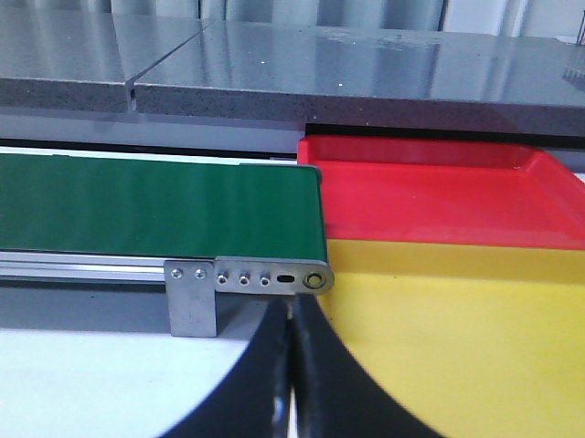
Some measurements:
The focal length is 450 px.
Query: Taking min over x of the image's centre point and the yellow tray at pixel <470, 332>, which would be picked, the object or the centre?
Result: The centre
Query: Which half of the photo, left or right, would you crop off to keep the part of the yellow tray at pixel <470, 332>?
Result: Left
